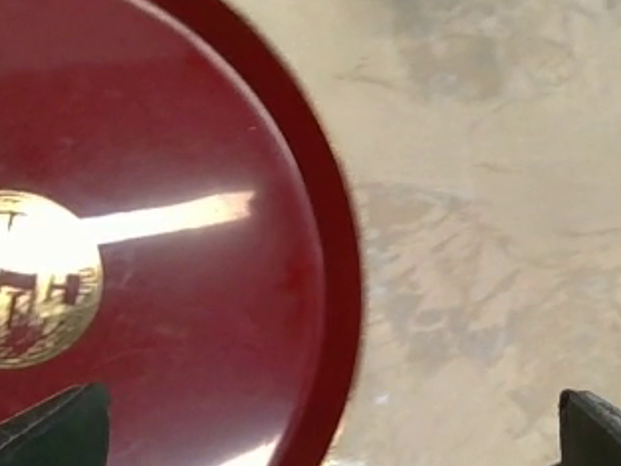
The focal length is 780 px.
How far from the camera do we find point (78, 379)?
31.8cm

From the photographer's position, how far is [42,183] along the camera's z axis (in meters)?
0.33

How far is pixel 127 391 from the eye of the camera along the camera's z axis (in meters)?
0.33

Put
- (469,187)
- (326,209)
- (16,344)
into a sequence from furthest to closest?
(469,187) → (326,209) → (16,344)

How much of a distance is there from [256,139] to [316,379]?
0.12 m

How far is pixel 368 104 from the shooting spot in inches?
16.23

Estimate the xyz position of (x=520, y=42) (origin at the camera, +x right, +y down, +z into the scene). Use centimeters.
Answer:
(12.9, -11.6, 47.2)

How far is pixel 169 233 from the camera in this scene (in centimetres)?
34.7

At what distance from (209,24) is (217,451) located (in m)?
0.19

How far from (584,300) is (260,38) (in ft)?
0.82

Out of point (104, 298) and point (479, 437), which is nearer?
point (104, 298)

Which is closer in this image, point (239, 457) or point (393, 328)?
point (239, 457)

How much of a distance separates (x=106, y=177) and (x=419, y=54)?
19.1cm

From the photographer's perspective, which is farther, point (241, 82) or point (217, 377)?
point (241, 82)

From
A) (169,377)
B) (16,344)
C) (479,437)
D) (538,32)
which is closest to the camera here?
(16,344)

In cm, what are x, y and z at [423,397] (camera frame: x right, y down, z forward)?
(5.9, 8.6, 39.6)

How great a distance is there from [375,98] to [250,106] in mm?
75

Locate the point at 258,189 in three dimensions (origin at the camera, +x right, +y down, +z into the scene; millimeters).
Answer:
(-24, -20, 370)

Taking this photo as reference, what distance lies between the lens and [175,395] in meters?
0.33

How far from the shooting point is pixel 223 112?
369 mm

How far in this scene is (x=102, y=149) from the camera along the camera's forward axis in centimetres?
34.1

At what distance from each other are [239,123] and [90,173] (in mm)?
73

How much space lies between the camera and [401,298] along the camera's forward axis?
40.0cm
